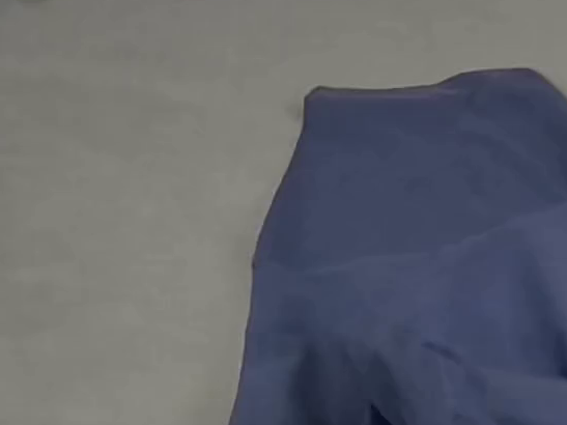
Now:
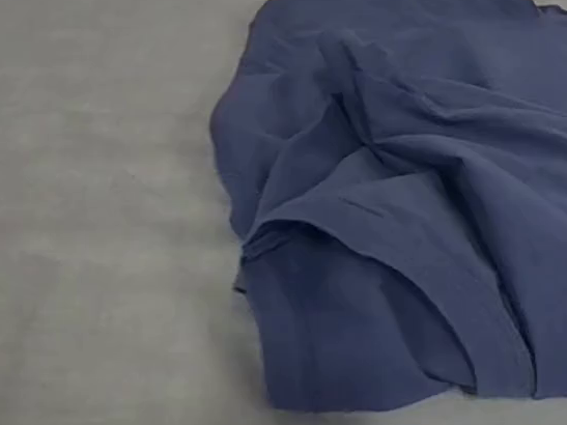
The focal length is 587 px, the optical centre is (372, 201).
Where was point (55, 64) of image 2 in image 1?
[27, 330]
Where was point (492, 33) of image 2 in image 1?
[560, 229]
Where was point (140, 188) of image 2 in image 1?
out of view
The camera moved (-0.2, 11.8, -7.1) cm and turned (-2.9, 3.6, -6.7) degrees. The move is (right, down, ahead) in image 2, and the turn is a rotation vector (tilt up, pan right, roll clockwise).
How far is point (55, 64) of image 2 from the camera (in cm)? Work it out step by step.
Match in image 1: (27, 330)
Lens distortion: too large to triangulate
Estimated depth ≈ 32.9 cm
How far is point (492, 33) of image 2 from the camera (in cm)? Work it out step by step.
Match in image 1: (560, 229)
Lens distortion: too large to triangulate
Estimated depth ≈ 36.5 cm
